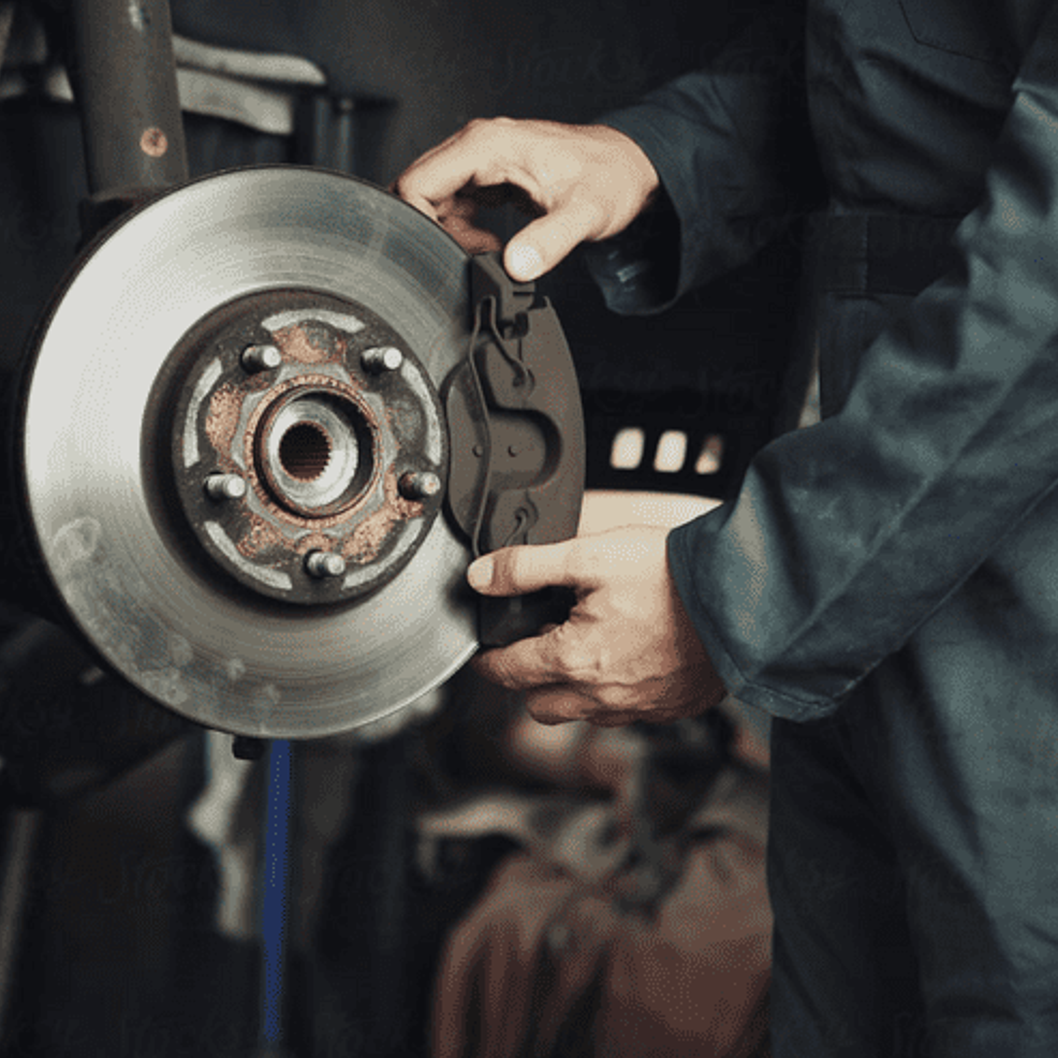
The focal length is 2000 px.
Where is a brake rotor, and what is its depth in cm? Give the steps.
Position in the image: (256, 451)
Opposite edges: (243, 172), (273, 735)
Apparent size = sqrt((273 - 243)^2 + (735 - 172)^2) = 564 px
Real size: about 28.5 cm
Distance from the camera = focal length * real size / apparent size = 2000 * 28.5 / 564 = 101.1 cm
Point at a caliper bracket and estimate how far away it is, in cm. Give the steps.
Position in the image: (513, 438)
Opposite edges: (492, 254), (522, 636)
Apparent size = sqrt((522 - 492)^2 + (636 - 254)^2) = 383 px
Real size: about 20.7 cm
Distance from the camera = focal length * real size / apparent size = 2000 * 20.7 / 383 = 108.1 cm
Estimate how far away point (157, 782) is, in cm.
162.2
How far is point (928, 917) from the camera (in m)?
1.032
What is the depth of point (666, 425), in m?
1.574
